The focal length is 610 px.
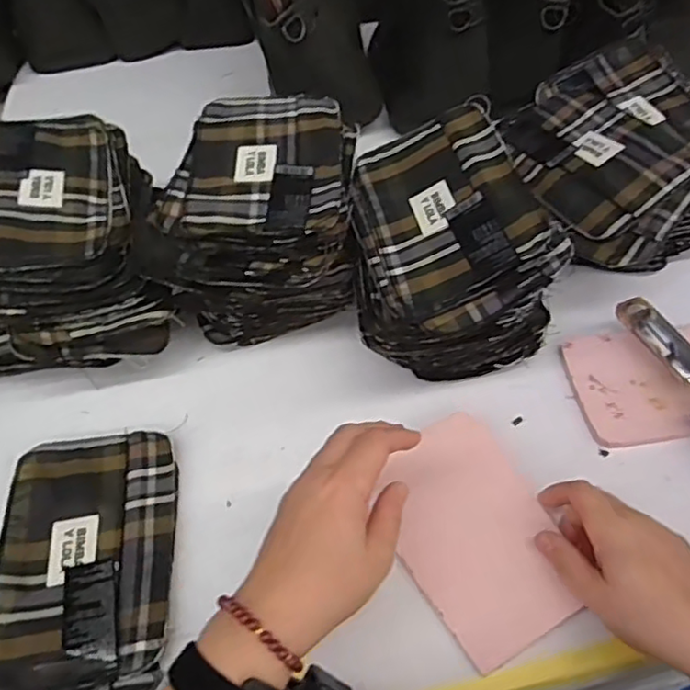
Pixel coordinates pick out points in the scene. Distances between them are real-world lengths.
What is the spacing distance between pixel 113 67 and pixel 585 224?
76.9 centimetres

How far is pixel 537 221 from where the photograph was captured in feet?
1.50

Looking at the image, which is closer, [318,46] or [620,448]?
[620,448]

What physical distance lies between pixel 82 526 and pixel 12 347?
0.519ft

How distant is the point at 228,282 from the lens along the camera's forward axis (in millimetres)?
495

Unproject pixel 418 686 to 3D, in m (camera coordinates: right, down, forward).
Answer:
(0.050, 0.232, 0.406)

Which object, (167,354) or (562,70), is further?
(562,70)

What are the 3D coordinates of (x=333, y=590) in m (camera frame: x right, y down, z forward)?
(-0.006, 0.133, 0.329)

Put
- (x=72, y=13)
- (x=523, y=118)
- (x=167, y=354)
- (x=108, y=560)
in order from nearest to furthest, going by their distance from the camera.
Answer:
(x=108, y=560)
(x=167, y=354)
(x=523, y=118)
(x=72, y=13)

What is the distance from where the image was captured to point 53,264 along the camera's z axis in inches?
20.05

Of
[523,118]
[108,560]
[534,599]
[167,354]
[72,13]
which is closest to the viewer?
[534,599]

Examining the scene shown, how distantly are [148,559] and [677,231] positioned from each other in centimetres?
57.3

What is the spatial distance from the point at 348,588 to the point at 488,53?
0.64 meters

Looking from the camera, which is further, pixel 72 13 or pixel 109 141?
pixel 72 13

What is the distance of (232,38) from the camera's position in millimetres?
950

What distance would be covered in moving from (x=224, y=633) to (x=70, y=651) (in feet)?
0.53

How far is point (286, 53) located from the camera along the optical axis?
700 millimetres

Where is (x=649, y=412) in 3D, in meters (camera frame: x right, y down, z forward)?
(0.263, 0.059, 0.518)

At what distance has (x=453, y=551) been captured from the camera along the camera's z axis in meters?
0.46

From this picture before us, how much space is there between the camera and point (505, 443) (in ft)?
1.72

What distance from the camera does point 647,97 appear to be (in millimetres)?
639

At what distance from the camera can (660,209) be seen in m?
0.54

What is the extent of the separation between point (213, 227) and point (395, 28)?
25.88 inches
